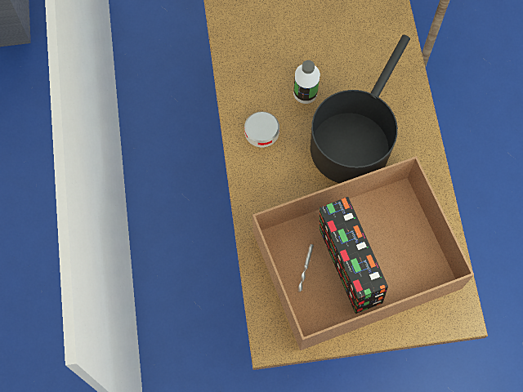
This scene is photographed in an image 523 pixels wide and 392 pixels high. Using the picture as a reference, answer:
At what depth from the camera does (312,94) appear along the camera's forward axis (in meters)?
2.10

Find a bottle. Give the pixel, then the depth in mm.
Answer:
(306, 82), 2049 mm

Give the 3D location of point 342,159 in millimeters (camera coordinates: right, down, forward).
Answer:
(197, -88, 2084)

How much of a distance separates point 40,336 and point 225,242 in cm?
62.4

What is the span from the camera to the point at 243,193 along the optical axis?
205.6 cm

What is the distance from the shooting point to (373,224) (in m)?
2.02

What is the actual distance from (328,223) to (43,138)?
1296 millimetres

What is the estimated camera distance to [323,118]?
2101 millimetres

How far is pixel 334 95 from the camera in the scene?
2.02 metres

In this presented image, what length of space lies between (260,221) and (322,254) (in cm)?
16.9

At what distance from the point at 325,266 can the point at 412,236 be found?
0.715 feet

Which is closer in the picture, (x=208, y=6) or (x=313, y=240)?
(x=313, y=240)

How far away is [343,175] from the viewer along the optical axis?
2015 millimetres

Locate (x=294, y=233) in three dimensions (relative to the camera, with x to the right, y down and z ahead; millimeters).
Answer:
(78, 87, 2018)

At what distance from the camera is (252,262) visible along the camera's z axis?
6.545 feet

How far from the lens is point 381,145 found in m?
2.10

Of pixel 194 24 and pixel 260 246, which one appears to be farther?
pixel 194 24

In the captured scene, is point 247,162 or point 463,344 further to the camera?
point 463,344
